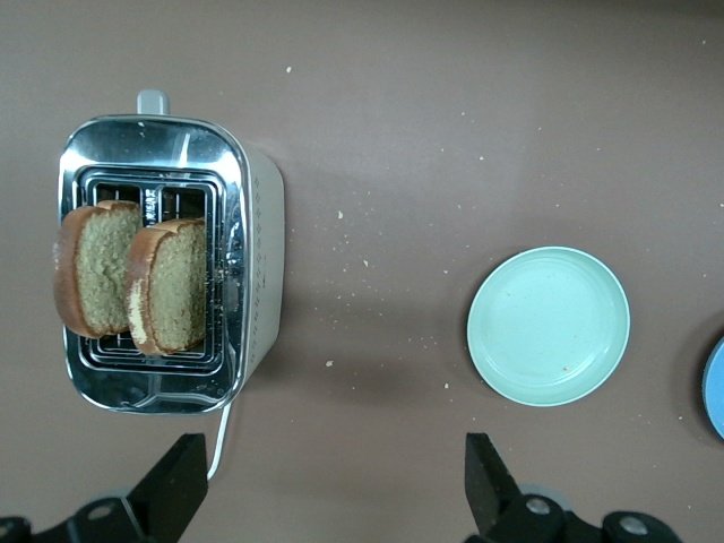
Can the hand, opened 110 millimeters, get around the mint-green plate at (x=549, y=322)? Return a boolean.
False
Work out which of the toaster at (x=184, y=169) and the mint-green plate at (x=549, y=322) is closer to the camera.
The toaster
